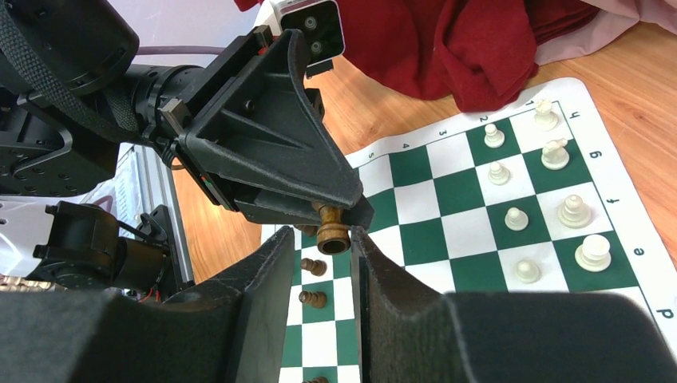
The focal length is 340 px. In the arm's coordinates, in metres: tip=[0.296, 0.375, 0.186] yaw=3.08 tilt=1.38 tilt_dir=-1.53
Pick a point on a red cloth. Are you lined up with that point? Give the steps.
Red cloth: at (438, 48)
Where the gripper would land if it went straight down: (321, 234)
Gap right in the picture ≈ 0.052 m
Gap up in the picture ≈ 0.190 m
Picture right, in the arm's axes = (cos(yaw), sin(yaw)) = (cos(3.08), sin(3.08)) = (-0.998, 0.062)
Picture up, in the arm's axes = (-sin(yaw), cos(yaw)) = (-0.062, -0.998)
Move = gap right × picture right + gap up × picture up = 0.052 × (-0.998, 0.062) + 0.190 × (-0.062, -0.998) = (-0.064, -0.186) m
Goal = tip + move = (0.296, 0.375) + (-0.064, -0.186) = (0.232, 0.189) m
Length of the move = √((-0.064)² + (-0.186)²) = 0.197 m
Lined up (within 0.02 m)? 0.197 ≥ 0.02, so no
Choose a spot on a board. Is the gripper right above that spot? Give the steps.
Board: at (438, 230)
Where the gripper would land if it went straight down: (321, 234)
Gap right in the picture ≈ 0.017 m
Gap up in the picture ≈ 0.053 m
Picture right, in the arm's axes = (cos(yaw), sin(yaw)) = (cos(3.08), sin(3.08)) = (-0.998, 0.062)
Picture up, in the arm's axes = (-sin(yaw), cos(yaw)) = (-0.062, -0.998)
Move = gap right × picture right + gap up × picture up = 0.017 × (-0.998, 0.062) + 0.053 × (-0.062, -0.998) = (-0.020, -0.052) m
Goal = tip + move = (0.296, 0.375) + (-0.020, -0.052) = (0.276, 0.323) m
Length of the move = √((-0.020)² + (-0.052)²) = 0.056 m
Lined up (within 0.02 m)? 0.056 ≥ 0.02, so no
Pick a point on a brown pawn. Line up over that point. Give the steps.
Brown pawn: at (311, 298)
Where the gripper would land if it went straight down: (321, 234)
Gap right in the picture ≈ -0.102 m
Gap up in the picture ≈ 0.006 m, ignoring height (the point only appears below the landing spot because of the viewpoint)
Picture right, in the arm's axes = (cos(yaw), sin(yaw)) = (cos(3.08), sin(3.08)) = (-0.998, 0.062)
Picture up, in the arm's axes = (-sin(yaw), cos(yaw)) = (-0.062, -0.998)
Move = gap right × picture right + gap up × picture up = -0.102 × (-0.998, 0.062) + 0.006 × (-0.062, -0.998) = (0.101, -0.012) m
Goal = tip + move = (0.296, 0.375) + (0.101, -0.012) = (0.397, 0.363) m
Length of the move = √(0.101² + (-0.012)²) = 0.102 m
Lined up before the move (within 0.02 m)? 0.102 ≥ 0.02, so no
